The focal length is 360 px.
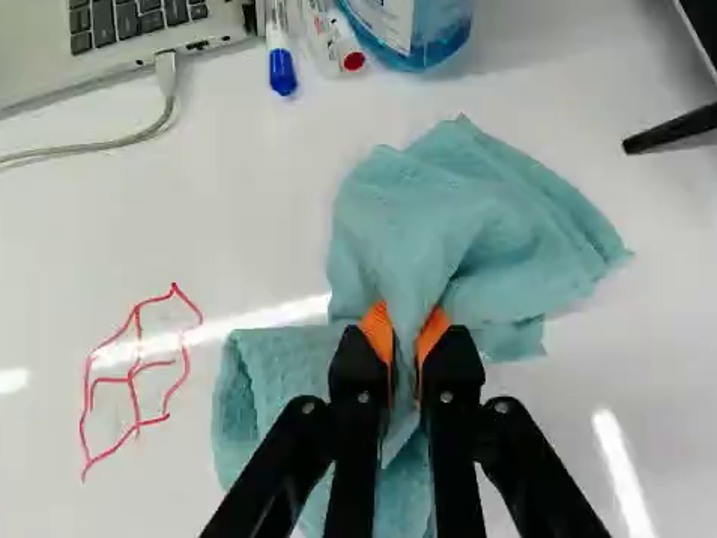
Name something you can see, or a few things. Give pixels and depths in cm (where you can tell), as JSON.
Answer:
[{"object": "towel", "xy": [462, 218]}, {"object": "white table", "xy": [266, 202], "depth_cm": 24.5}]

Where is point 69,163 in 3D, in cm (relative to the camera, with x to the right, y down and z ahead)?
(-20.0, -7.5, 26.9)

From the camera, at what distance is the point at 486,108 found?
0.237 meters

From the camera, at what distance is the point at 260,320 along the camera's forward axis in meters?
0.231

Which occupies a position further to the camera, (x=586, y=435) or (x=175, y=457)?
(x=175, y=457)

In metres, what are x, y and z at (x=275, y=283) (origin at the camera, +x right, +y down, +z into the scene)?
(-0.051, 0.009, 0.234)

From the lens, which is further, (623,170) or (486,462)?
(623,170)

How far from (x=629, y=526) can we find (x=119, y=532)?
0.922 feet

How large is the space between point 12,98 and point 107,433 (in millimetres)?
244

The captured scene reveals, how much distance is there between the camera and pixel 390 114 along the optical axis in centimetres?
24.6

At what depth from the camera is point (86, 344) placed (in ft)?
0.799

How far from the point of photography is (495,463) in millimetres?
120

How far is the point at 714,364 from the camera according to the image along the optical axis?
7.37 inches

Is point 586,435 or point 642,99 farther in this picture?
point 642,99

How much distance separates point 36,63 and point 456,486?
37.8 centimetres

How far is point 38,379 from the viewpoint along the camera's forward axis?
0.244m

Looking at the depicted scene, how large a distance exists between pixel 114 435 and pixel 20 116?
0.790 ft

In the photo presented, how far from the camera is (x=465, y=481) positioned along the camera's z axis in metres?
0.099
